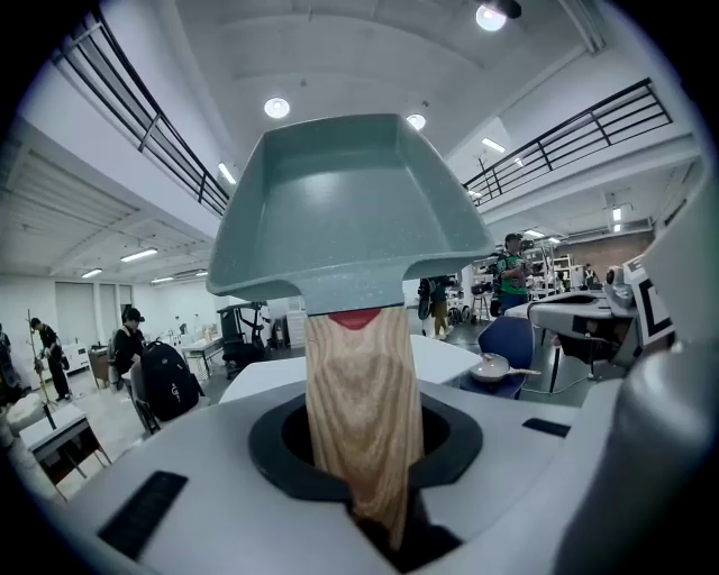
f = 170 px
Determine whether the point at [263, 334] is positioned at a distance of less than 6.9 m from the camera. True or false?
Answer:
True.
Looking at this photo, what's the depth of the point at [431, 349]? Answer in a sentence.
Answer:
The camera's distance to the point at [431, 349] comes out to 0.89 m.
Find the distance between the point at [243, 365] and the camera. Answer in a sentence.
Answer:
The point at [243, 365] lies at roughly 2.12 m from the camera.
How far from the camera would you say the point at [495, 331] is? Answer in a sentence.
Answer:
Seen from the camera, the point at [495, 331] lies at a depth of 1.04 m.
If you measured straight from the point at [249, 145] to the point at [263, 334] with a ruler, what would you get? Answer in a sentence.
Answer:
The distance separating the point at [249, 145] and the point at [263, 334] is roughly 5.11 m.
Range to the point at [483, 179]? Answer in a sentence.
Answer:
The distance from the camera to the point at [483, 179] is 3.44 m.
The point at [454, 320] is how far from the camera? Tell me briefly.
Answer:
The depth of the point at [454, 320] is 3.86 m.
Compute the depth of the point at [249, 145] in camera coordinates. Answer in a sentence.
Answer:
The point at [249, 145] lies at roughly 3.43 m from the camera.
